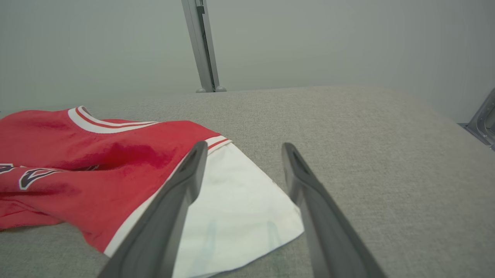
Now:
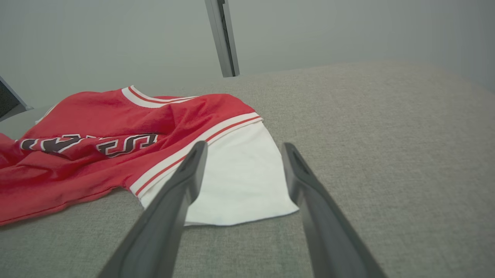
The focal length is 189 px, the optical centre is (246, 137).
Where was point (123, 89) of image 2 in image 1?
[70, 110]
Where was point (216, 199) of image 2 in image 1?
hidden
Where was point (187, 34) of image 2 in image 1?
[164, 41]
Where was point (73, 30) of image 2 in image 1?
[40, 28]
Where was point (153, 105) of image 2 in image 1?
[101, 131]
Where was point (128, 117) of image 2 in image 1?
[70, 144]
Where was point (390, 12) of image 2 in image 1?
[369, 34]
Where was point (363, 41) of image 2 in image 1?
[342, 60]
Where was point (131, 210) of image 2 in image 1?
[57, 263]
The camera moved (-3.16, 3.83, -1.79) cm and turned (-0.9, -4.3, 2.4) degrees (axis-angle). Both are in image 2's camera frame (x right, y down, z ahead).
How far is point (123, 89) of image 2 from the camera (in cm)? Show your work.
Same point in image 1: (70, 110)
Lens distortion: too large to triangulate
Depth: about 25.9 cm
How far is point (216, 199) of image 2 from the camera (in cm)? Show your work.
Same point in image 1: hidden, so can't triangulate
Depth: about 16.1 cm
